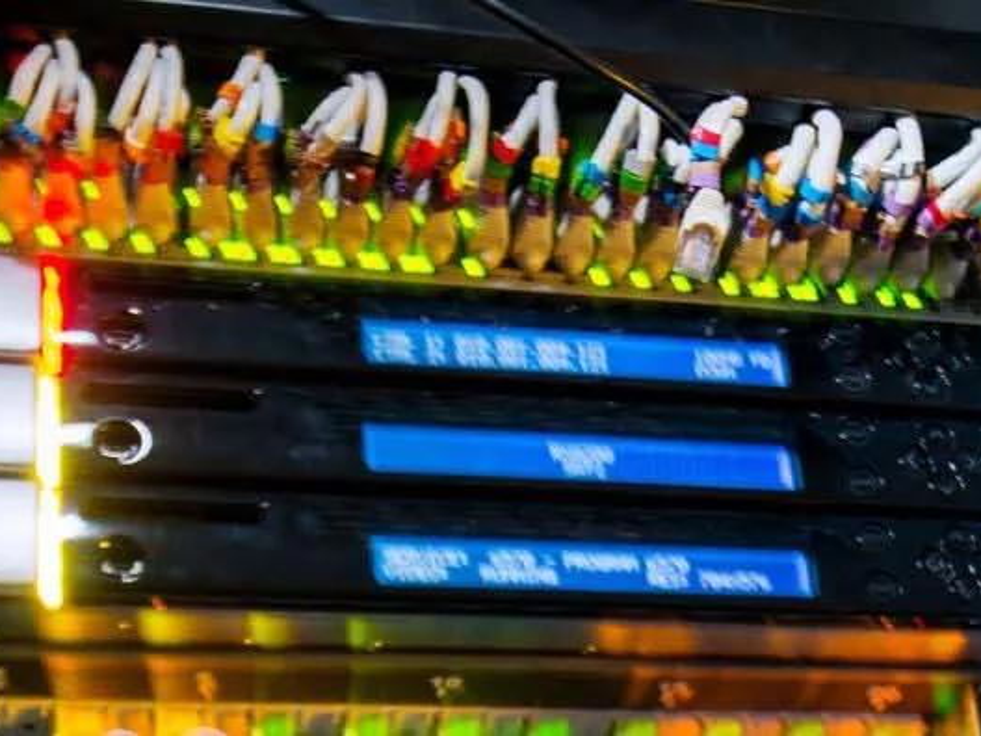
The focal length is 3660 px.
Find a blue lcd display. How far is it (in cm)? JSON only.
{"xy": [589, 569], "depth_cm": 130.2}
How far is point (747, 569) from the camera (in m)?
1.321
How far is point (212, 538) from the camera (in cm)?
126.3
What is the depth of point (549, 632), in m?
1.299
